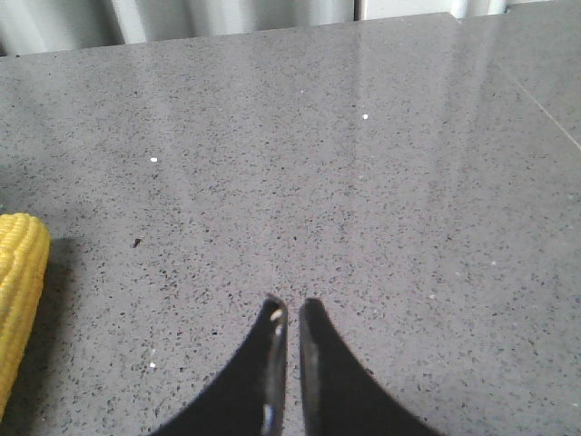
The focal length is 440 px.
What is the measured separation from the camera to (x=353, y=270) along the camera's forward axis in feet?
0.93

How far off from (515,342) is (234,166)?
0.23m

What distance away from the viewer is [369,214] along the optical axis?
317 millimetres

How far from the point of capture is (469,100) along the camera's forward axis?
423 millimetres

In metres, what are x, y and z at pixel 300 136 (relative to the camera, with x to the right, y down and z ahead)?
(0.006, -0.063, 0.393)

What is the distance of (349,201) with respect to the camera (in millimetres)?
329

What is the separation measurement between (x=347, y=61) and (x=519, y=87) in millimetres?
176

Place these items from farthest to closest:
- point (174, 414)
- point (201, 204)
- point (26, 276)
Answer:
point (201, 204) > point (26, 276) > point (174, 414)

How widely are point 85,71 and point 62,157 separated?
0.16m

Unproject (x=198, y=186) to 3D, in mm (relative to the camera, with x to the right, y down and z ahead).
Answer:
(-75, -17, 348)

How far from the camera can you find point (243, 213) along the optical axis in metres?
0.33

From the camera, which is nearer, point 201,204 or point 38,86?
point 201,204

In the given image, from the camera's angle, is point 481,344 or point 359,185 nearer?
point 481,344

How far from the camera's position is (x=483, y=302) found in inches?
10.27

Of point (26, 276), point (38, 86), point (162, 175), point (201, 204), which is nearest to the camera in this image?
point (26, 276)

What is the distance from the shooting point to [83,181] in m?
0.36

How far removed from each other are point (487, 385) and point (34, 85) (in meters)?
0.51

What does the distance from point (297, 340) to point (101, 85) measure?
46.3cm

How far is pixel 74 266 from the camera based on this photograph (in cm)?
29.5

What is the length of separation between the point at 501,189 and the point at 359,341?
0.553ft

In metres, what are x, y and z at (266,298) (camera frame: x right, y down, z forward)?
(-0.017, 0.054, 0.269)

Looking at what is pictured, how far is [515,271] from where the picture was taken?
10.87 inches

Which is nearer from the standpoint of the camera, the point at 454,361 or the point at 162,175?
the point at 454,361
